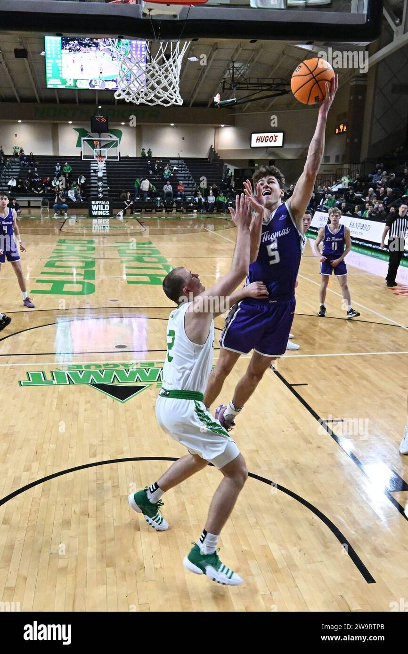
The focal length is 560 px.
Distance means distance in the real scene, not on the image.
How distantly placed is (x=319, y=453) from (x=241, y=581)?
1790 millimetres

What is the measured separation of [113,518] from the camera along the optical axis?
3.80 metres

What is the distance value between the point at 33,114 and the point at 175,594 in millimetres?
37352

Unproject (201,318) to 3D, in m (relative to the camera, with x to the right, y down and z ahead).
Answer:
(-0.01, -0.04, 3.07)

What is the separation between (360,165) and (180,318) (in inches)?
1085

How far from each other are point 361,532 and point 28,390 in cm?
375

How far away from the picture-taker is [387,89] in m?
27.1

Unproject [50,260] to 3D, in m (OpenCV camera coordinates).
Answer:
(-3.81, -1.64, 13.95)

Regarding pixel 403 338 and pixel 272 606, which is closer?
pixel 272 606

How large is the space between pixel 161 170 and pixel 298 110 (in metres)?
9.49

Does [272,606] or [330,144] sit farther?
[330,144]

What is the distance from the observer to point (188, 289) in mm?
3195

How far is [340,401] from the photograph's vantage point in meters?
5.80

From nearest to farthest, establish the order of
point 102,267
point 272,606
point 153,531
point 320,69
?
point 272,606
point 153,531
point 320,69
point 102,267

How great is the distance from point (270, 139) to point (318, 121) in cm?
3337

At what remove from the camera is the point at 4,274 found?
1240 centimetres

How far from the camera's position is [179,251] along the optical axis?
15.6 m

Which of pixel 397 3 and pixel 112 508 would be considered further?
pixel 397 3

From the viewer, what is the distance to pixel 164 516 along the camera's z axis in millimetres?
3836

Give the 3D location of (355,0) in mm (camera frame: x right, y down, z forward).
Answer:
(2245, -4835, 8320)

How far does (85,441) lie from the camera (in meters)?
4.85

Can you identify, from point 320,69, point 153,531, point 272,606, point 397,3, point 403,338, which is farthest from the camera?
point 397,3

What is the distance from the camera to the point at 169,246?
16609 mm
